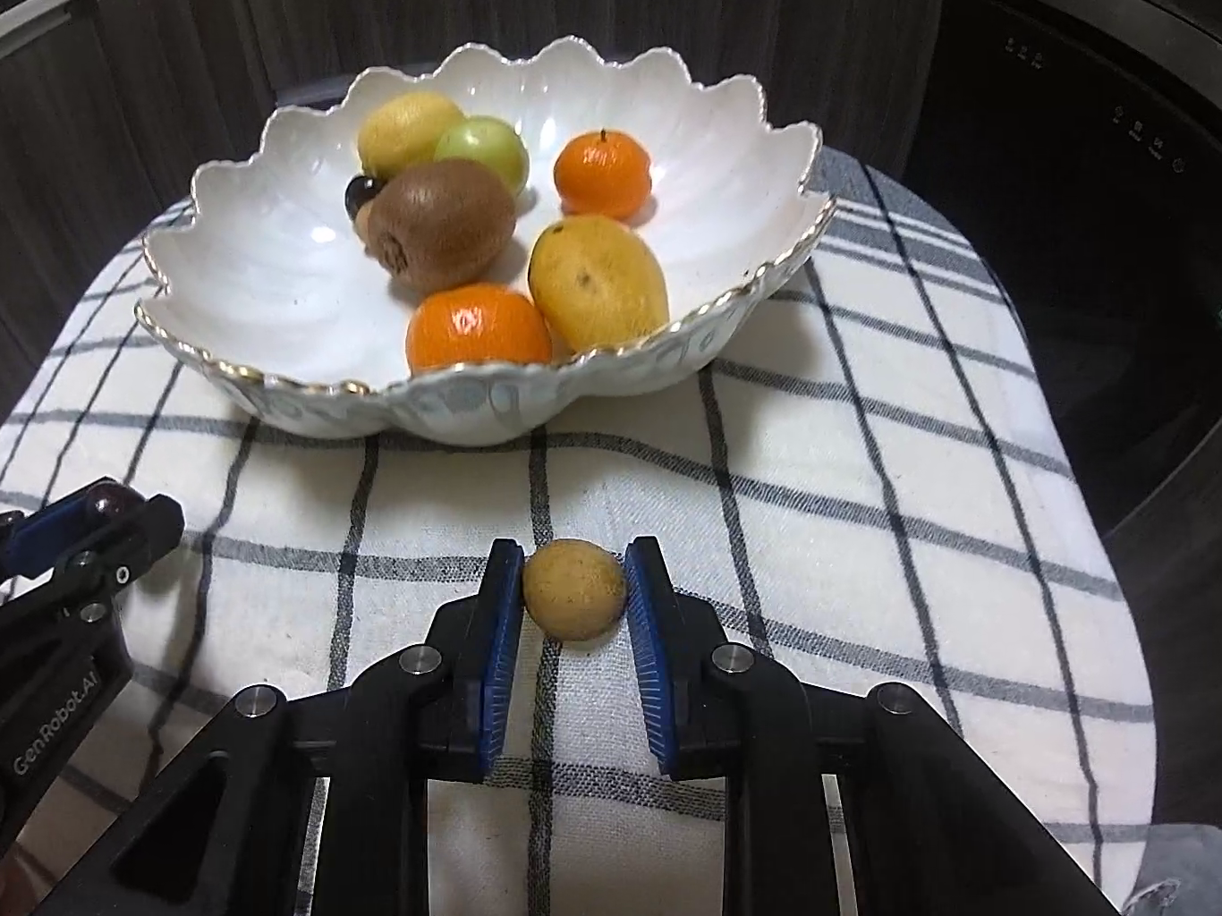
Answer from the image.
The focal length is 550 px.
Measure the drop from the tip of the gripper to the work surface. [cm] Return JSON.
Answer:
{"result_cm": 2.7}
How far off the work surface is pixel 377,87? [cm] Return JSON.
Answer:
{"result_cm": 6.2}
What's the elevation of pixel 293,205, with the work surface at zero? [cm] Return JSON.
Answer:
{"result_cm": 2.8}
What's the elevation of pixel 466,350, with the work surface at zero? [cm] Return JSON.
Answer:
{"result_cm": 3.9}
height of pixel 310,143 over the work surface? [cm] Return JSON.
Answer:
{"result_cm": 4.9}
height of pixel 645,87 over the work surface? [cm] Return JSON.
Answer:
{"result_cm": 5.2}
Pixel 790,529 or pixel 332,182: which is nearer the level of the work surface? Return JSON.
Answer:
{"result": "pixel 790,529"}
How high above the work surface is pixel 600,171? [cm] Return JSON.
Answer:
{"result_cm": 3.6}
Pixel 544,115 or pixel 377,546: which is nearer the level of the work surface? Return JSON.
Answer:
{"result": "pixel 377,546"}
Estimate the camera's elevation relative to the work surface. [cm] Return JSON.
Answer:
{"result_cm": 15.0}
